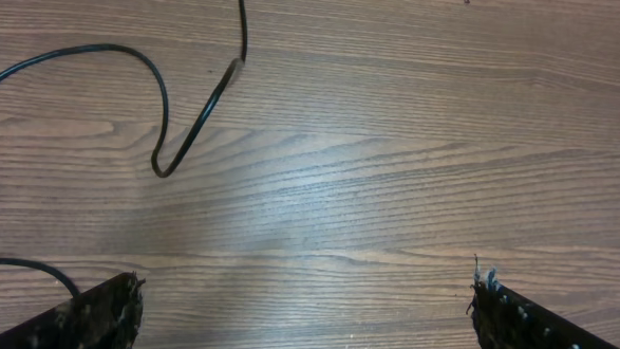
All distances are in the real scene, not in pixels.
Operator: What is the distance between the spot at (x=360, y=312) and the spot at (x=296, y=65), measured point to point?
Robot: 266 mm
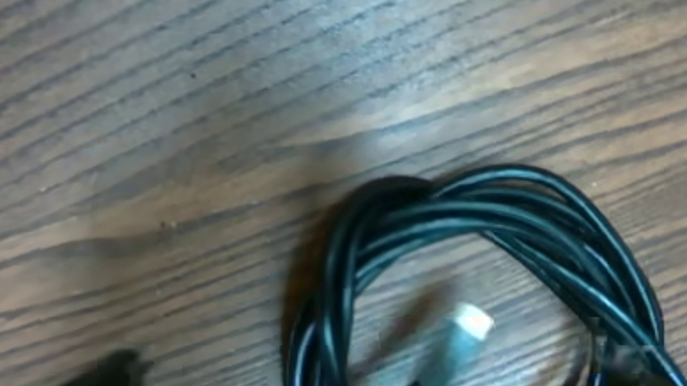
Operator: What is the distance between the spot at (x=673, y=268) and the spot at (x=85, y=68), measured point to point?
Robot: 194 mm
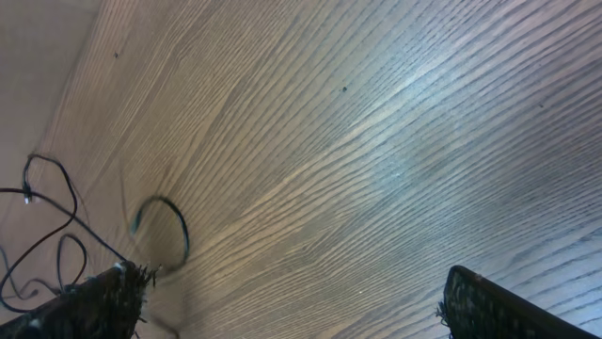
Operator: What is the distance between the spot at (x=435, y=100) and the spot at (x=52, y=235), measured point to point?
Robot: 778 mm
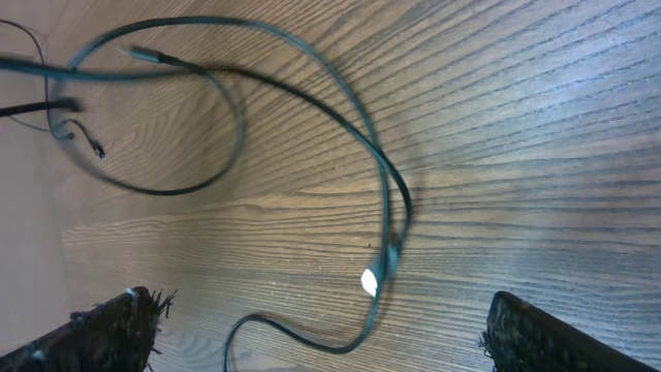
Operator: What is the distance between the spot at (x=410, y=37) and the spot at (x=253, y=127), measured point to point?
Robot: 163 mm
